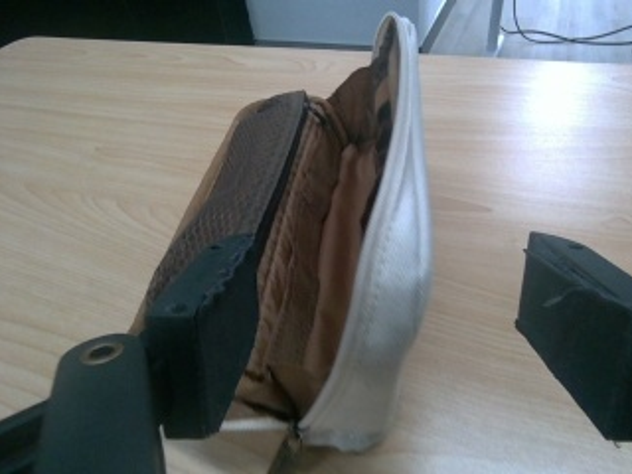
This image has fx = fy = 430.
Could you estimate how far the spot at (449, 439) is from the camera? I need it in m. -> 0.175 metres
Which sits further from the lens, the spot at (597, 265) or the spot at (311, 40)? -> the spot at (311, 40)
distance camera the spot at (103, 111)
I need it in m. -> 0.433 metres
